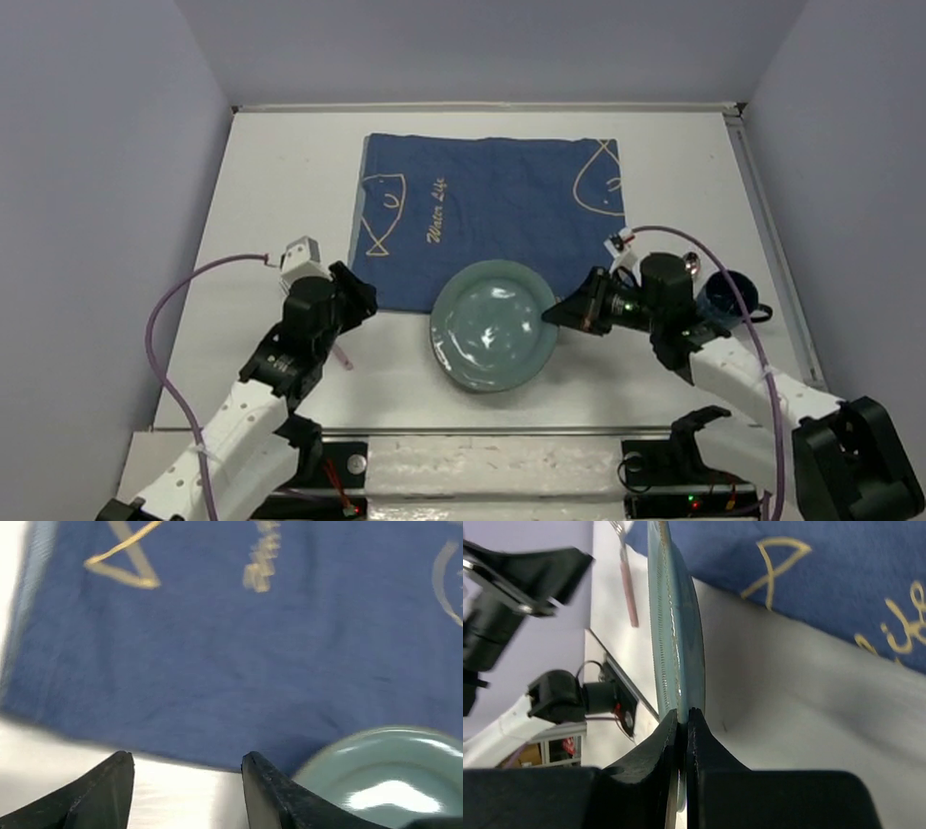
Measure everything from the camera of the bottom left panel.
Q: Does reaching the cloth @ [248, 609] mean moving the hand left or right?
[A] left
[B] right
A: [B] right
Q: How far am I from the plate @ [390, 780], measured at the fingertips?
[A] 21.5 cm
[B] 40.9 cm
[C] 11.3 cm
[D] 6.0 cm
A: [A] 21.5 cm
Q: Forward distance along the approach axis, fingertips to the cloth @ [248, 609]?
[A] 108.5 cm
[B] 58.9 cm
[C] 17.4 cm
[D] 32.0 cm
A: [C] 17.4 cm
